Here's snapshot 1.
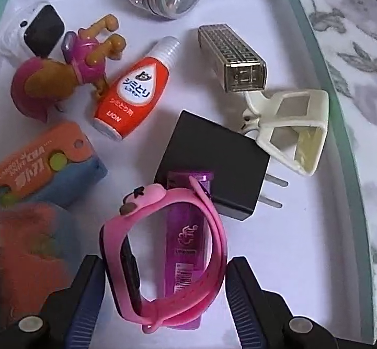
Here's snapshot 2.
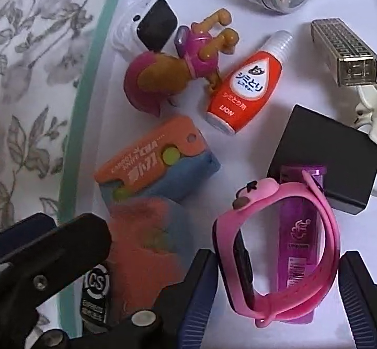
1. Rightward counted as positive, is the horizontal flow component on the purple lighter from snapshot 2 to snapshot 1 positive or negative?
Negative.
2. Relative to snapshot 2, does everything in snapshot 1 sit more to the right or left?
Left.
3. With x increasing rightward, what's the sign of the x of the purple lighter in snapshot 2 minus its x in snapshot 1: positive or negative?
Positive.
